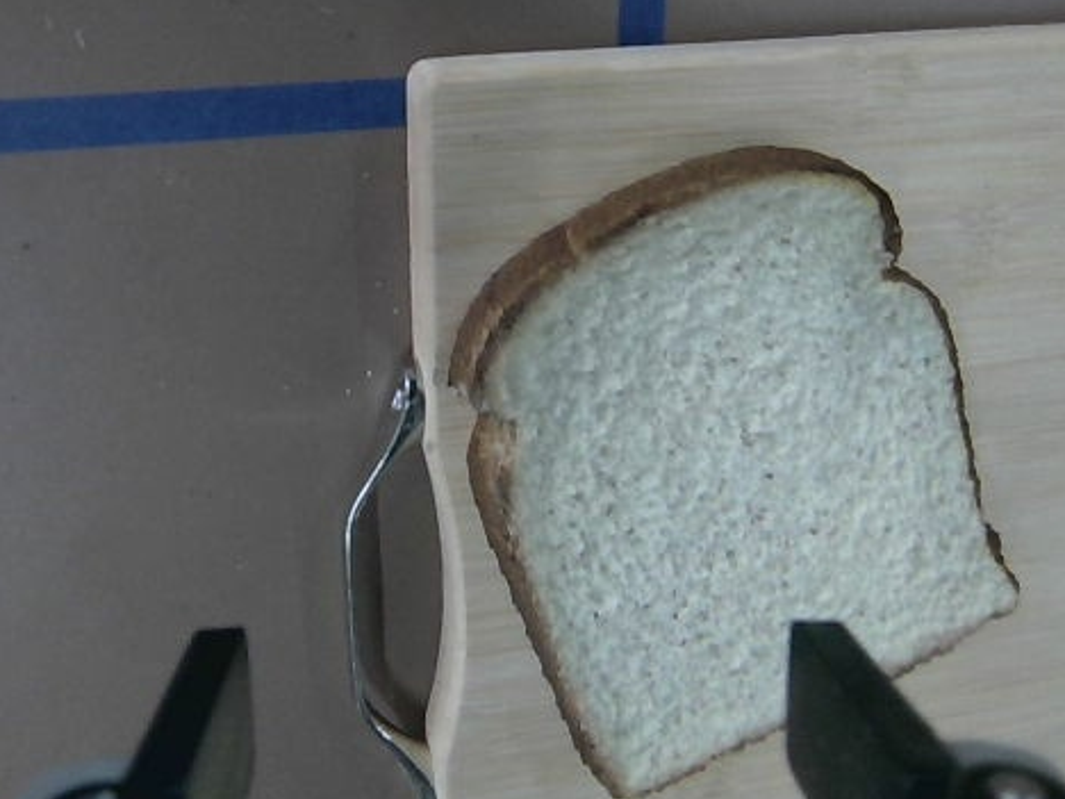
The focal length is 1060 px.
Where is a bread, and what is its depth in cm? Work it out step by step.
Position in the image: (720, 445)
Edges: (495, 549), (954, 356)
Apparent size = sqrt((954 - 495)**2 + (549 - 356)**2) = 498 px
Actual size ~ 10.3 cm
Distance = focal length * actual size / apparent size = 1060 * 10.3 / 498 = 21.9 cm
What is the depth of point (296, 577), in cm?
23.9
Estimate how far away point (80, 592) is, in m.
0.229
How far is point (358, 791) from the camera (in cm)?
26.2
